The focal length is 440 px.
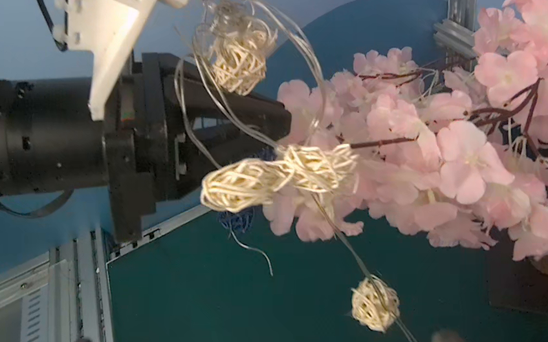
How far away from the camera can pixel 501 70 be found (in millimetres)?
310

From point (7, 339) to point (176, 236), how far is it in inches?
10.83

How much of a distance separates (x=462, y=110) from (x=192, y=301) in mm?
477

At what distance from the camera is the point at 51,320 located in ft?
2.132

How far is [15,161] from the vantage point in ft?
0.661

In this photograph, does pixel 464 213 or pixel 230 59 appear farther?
pixel 464 213

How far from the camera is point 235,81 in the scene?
234mm

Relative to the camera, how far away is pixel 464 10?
2.538 feet

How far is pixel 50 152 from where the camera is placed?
20.4 centimetres

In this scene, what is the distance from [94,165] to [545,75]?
0.906 ft

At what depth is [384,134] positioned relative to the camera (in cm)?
28.0

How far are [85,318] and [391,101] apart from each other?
1.813 ft

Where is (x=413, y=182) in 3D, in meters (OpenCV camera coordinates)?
(0.082, 0.005, 0.265)

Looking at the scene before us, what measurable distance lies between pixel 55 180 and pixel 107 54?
6.6cm

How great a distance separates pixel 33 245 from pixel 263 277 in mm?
397

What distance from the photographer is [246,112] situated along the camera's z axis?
234 mm

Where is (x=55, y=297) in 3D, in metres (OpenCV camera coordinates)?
(-0.338, 0.178, 0.677)

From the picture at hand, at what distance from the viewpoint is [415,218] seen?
281 millimetres

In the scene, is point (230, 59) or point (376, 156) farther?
point (376, 156)

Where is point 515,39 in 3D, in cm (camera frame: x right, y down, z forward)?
(17.1, -8.8, 31.1)
